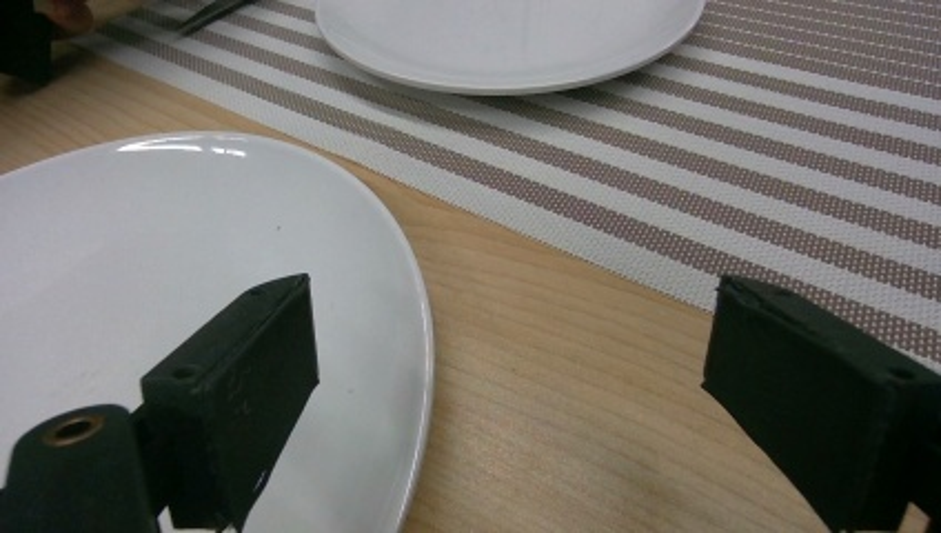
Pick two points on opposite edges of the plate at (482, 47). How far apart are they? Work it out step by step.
Real span: about 15.0 cm
Edges: (334, 47), (671, 47)
Span in the image = 671 - 334 = 337 px
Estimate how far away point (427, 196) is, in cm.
18.8
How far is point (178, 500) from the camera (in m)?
0.064
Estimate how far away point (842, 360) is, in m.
0.064
